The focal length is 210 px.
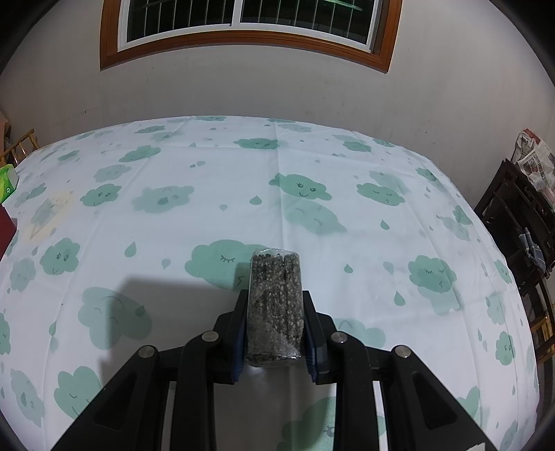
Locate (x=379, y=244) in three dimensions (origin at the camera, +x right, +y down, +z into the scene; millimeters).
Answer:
(99, 4, 182)

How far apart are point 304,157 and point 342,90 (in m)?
0.88

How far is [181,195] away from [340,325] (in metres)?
0.18

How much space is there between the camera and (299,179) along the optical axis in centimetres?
23.5

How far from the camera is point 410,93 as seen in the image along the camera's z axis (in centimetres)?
77.3

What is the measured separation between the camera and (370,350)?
0.232ft

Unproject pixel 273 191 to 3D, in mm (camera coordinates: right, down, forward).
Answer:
(0, -50, 214)

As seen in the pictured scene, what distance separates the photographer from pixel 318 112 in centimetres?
91.8

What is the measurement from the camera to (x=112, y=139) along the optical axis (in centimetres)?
29.5

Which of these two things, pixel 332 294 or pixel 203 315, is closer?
pixel 203 315

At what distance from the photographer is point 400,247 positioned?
0.18 metres

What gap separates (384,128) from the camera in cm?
94.9

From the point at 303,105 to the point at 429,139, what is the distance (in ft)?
2.72

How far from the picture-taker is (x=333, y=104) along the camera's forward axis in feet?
2.90

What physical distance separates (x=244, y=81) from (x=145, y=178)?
895mm

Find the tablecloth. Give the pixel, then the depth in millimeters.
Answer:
(347, 208), 211 millimeters

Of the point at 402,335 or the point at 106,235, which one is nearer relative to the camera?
the point at 402,335

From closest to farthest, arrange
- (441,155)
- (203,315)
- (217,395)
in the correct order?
1. (217,395)
2. (203,315)
3. (441,155)

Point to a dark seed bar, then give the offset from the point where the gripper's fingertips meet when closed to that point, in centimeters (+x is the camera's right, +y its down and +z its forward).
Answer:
[274,305], offset (-0.1, -0.6, -3.4)
